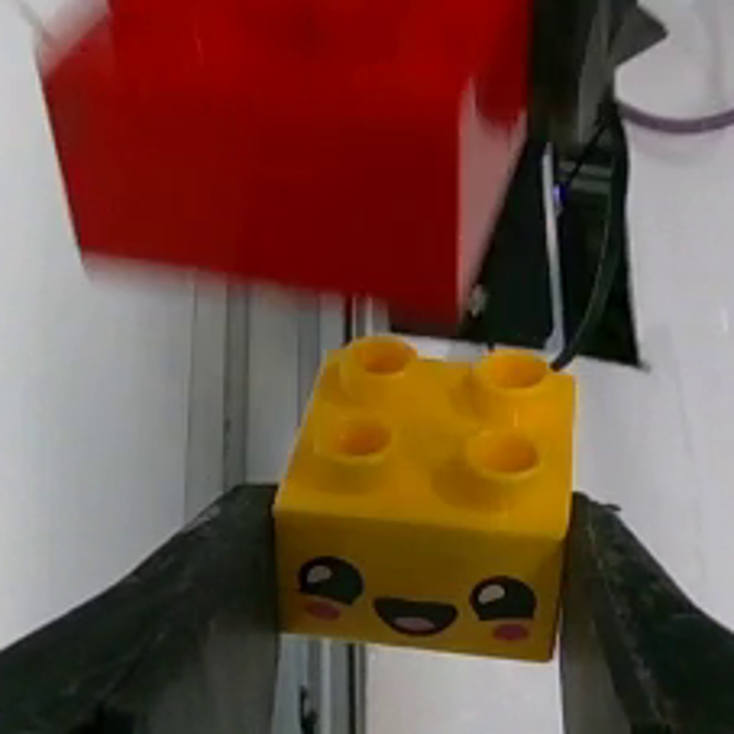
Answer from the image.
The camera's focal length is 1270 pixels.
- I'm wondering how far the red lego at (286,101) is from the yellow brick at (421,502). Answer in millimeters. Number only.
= 57
